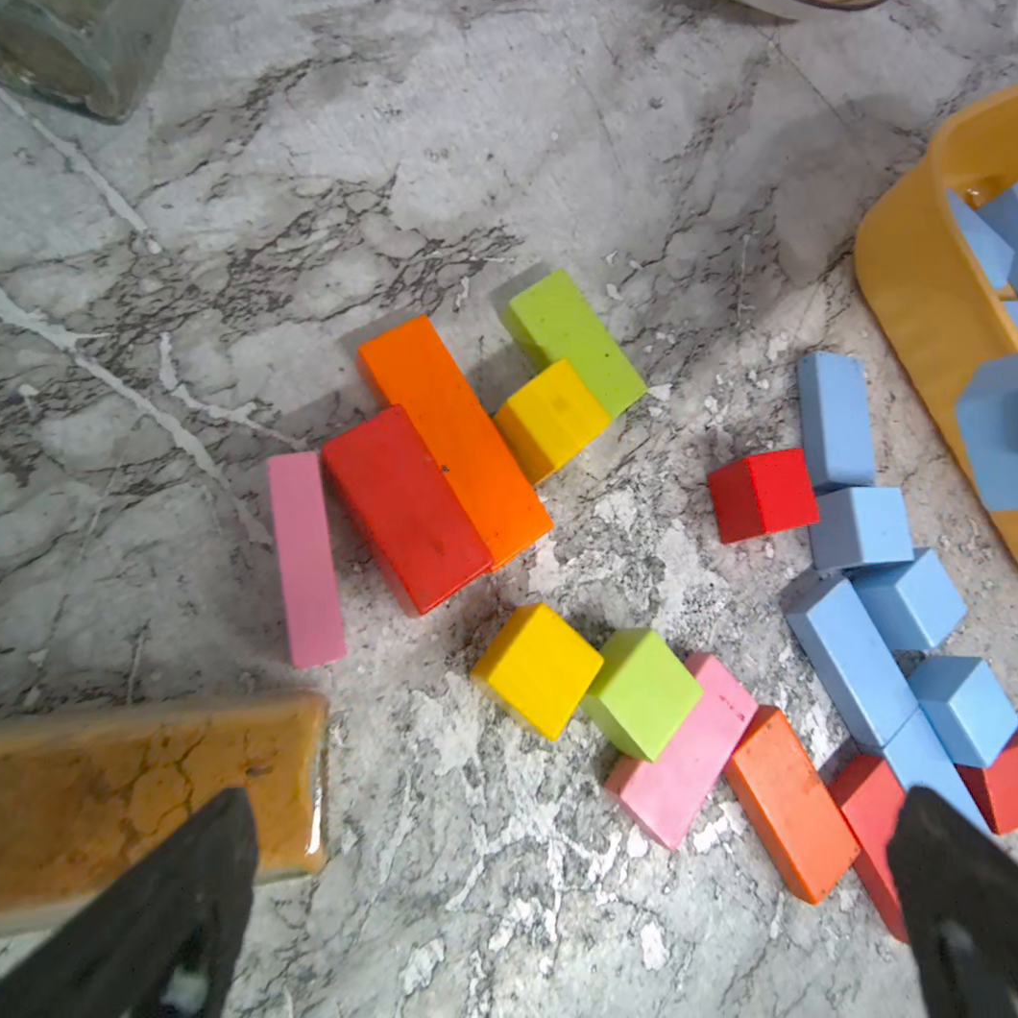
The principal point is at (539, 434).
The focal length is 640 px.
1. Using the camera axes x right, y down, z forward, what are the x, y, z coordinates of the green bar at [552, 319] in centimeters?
(-0.3, -4.8, 25.0)
